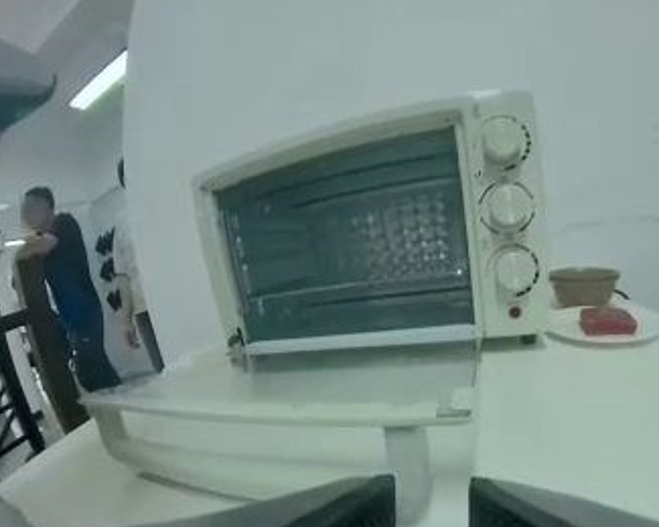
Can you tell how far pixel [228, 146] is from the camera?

Looks like 77.8 cm.

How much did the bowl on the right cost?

The photo can't show its price.

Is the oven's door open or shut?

Open, folded down.

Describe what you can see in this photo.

A white toaster oven with three knobs sits on a white surface, with a plate holding a red item and a brownish bowl to its right. On the left, people stand in the background of a bright room. Dark gripper fingers reach in from the bottom edge.

